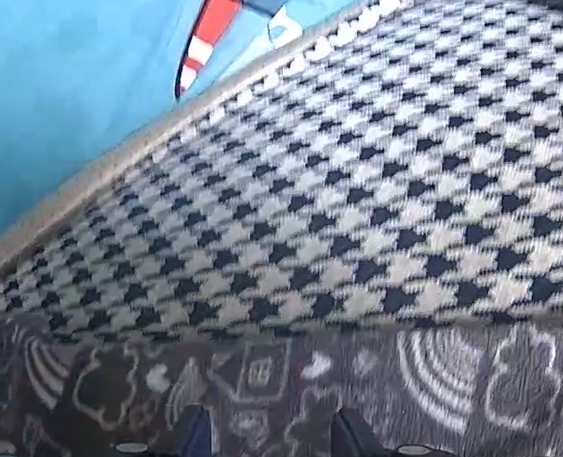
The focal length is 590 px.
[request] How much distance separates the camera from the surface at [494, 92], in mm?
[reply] 328 millimetres.
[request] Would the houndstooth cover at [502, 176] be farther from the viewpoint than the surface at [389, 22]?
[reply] No.
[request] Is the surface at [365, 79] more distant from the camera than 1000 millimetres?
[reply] No.
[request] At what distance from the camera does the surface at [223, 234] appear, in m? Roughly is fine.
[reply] 0.32 metres.
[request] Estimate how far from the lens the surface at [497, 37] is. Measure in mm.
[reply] 372 millimetres.
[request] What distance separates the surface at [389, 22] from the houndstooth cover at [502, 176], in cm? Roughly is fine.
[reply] 22 centimetres.
